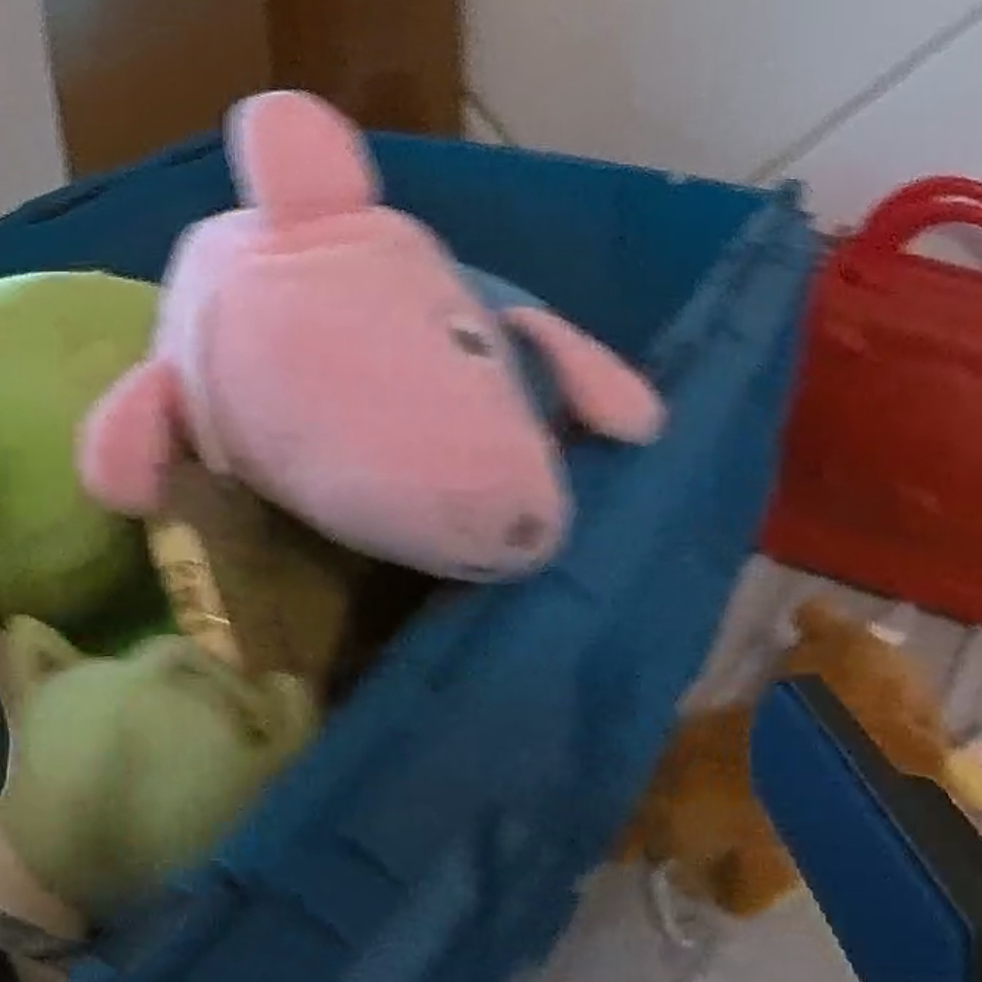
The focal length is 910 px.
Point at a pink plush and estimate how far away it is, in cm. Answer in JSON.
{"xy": [328, 363], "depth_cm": 18.7}
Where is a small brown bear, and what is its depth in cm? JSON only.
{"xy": [703, 821], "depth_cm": 37.2}
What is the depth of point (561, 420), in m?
0.25
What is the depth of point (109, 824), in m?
0.16
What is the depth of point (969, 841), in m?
0.07
